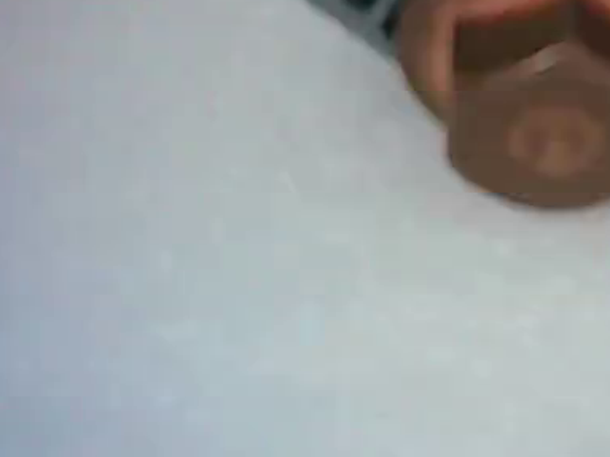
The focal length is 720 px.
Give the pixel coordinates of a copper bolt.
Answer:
[555,85]

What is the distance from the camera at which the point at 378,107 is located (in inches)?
4.80

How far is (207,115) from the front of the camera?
0.405 ft

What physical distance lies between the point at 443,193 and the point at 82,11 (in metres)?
0.066

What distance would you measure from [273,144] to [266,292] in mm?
29

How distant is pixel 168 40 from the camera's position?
4.68 inches

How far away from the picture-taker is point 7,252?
13.5 cm

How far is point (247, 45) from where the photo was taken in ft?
0.389

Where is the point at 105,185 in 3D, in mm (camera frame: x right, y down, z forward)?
(-34, -7, 129)

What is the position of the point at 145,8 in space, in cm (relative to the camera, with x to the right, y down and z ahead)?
(-2.5, -3.4, 11.7)

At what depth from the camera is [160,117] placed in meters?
0.124

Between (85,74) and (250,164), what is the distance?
0.030 meters

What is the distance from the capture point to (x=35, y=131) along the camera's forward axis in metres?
0.126

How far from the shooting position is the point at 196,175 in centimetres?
12.8
